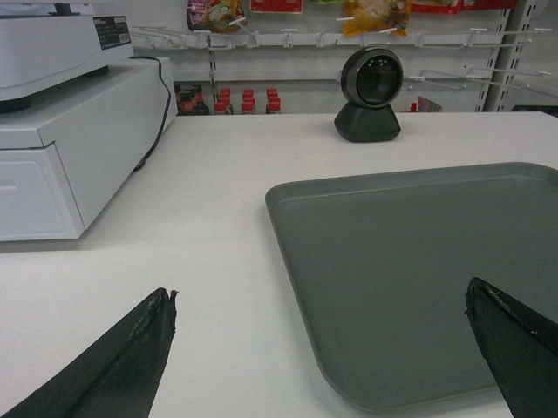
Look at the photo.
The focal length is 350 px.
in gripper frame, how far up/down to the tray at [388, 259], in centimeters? 11.2 cm down
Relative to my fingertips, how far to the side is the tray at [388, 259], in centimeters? 8.0 cm right
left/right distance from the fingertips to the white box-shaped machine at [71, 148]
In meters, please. 0.185 m left
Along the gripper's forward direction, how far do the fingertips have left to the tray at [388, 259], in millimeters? 161 mm
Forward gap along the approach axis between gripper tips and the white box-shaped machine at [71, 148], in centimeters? 20.7 cm
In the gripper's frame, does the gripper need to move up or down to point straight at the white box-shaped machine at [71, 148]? down
